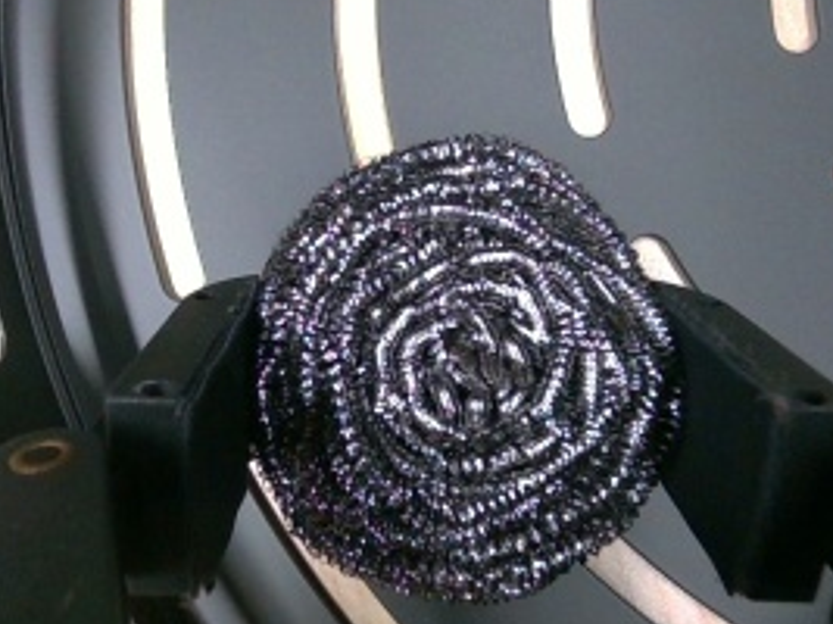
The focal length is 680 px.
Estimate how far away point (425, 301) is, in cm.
7.3
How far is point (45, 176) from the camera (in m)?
0.127
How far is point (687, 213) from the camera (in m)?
0.126
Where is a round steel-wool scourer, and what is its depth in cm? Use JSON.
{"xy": [469, 388], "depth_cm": 7.1}
